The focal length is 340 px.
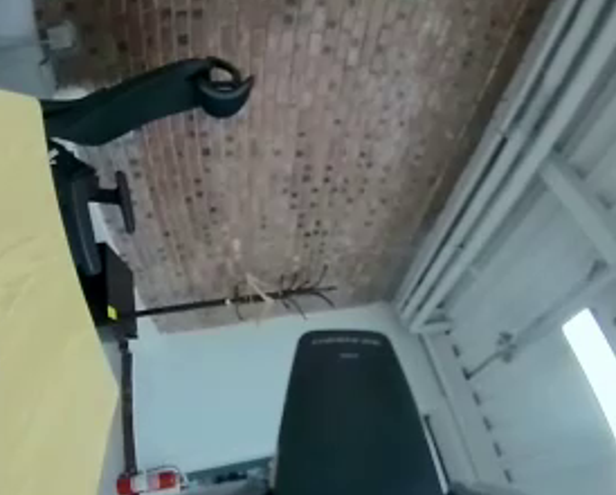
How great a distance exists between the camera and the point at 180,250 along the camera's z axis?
6.954 feet

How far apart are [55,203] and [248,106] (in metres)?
1.108

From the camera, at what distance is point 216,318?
9.105 feet

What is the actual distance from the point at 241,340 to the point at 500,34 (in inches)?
107.70

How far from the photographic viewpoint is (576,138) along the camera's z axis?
1.559 metres

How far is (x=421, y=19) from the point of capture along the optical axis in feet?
4.347

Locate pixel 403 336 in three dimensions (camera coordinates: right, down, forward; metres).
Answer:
(0.879, 0.804, 2.950)

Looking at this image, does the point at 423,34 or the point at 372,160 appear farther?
the point at 372,160

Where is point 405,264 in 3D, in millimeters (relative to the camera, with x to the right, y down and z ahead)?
(824, 127, 2796)

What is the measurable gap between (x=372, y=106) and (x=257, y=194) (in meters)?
0.760

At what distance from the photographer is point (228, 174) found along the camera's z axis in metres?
1.777

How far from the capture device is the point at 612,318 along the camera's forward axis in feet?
4.307

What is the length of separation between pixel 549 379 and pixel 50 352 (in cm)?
240.1

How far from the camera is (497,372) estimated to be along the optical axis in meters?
2.188

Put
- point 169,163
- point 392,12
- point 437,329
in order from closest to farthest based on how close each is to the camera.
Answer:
point 392,12, point 169,163, point 437,329

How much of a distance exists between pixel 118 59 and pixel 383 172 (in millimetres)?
1428

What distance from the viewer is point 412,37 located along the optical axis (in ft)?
4.545

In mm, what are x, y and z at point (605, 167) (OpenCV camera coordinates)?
(1504, -495, 1394)

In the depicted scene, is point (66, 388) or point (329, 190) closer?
point (66, 388)

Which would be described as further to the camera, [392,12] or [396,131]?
[396,131]

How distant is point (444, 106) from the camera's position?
66.77 inches

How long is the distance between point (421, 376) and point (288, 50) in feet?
8.474

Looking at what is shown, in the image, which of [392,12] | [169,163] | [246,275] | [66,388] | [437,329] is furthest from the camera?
[437,329]
